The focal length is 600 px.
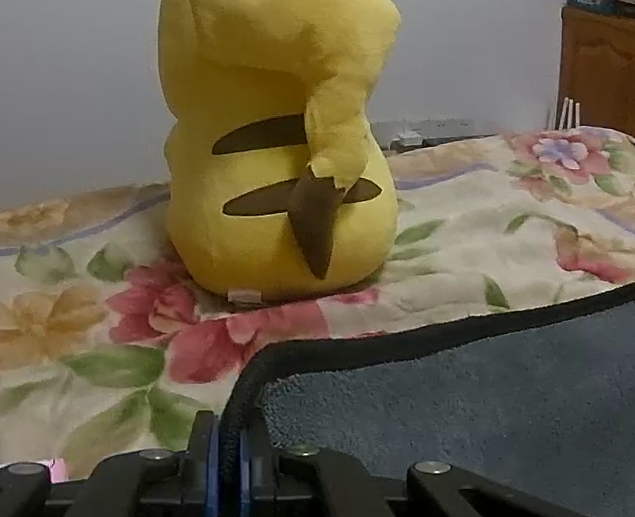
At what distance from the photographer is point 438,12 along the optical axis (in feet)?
5.197

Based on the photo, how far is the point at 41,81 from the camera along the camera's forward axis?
4.248ft

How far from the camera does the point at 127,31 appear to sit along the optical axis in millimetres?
1320

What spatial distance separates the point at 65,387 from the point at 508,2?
1680 millimetres

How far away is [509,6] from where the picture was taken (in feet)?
5.374

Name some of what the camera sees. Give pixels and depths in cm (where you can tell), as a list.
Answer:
- towel (509, 422)
- yellow Pikachu plush (277, 118): 52.1 cm

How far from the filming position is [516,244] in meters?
0.692

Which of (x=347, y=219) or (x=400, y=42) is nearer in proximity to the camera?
(x=347, y=219)

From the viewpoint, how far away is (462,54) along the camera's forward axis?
5.466 feet

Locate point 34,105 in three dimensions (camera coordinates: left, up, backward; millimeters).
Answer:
(684, 386, -1313)

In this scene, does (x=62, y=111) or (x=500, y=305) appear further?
(x=62, y=111)

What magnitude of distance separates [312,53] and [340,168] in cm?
10.0

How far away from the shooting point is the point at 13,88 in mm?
1275

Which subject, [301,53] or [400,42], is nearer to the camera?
[301,53]

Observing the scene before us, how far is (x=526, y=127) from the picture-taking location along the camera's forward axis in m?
1.848

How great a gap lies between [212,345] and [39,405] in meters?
0.154

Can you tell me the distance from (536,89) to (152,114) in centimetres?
120.2

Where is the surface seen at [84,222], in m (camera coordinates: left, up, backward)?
(0.288, 0.047, -0.702)
